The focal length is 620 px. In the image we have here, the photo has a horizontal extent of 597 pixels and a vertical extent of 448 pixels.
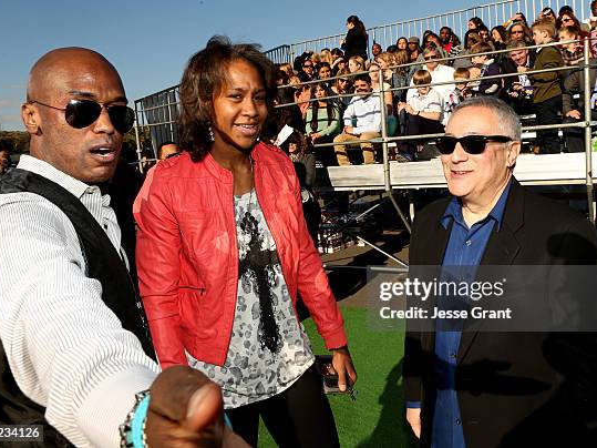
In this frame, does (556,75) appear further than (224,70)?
Yes

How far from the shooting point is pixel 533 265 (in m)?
2.28

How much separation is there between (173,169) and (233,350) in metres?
0.83

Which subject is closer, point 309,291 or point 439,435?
point 439,435

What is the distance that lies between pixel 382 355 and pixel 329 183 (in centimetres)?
312

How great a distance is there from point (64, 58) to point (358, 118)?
6875mm

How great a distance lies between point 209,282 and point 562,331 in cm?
138

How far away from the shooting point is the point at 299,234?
2.82 meters

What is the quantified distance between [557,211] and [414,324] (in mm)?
807

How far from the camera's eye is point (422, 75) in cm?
790

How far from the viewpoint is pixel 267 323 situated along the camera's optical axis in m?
2.66

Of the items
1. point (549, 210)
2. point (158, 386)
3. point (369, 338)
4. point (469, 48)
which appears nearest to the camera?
point (158, 386)

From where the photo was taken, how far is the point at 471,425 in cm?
229

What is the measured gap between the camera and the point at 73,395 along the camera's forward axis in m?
0.85

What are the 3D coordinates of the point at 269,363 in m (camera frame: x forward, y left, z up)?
(2.64, 0.12, -0.60)

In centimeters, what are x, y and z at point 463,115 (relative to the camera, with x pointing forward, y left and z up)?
(266, -72, 47)

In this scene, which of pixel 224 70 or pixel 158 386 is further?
pixel 224 70

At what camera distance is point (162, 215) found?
2607 millimetres

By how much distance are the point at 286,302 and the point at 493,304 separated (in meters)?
0.88

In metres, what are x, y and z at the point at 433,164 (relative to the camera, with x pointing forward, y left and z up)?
(7.22, -1.59, 0.70)

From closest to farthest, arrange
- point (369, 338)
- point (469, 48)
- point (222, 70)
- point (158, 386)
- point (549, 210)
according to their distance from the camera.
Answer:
1. point (158, 386)
2. point (549, 210)
3. point (222, 70)
4. point (369, 338)
5. point (469, 48)

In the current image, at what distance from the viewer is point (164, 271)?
8.47 feet

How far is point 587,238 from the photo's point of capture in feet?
7.31
